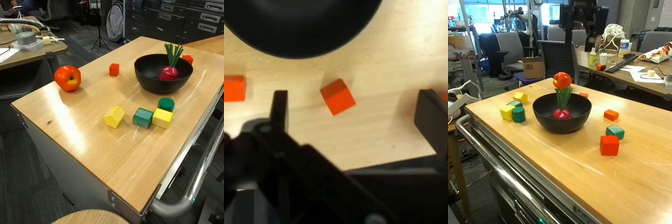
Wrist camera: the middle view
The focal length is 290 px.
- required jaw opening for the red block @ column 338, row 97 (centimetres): 3.2
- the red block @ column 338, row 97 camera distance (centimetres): 35.4
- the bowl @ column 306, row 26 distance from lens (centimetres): 32.5
